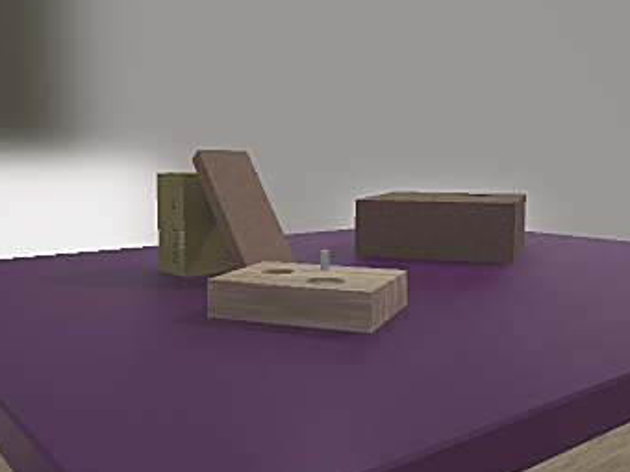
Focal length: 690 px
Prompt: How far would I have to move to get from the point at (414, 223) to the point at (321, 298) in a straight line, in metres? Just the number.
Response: 0.34

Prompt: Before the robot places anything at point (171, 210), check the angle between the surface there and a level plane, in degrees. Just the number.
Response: 90

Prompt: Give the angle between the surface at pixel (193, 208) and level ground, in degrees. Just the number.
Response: 90

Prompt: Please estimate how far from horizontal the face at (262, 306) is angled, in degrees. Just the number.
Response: 90

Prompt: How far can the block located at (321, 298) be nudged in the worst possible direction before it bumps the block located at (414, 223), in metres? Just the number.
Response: 0.24

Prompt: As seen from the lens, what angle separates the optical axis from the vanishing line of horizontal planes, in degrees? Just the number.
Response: 7

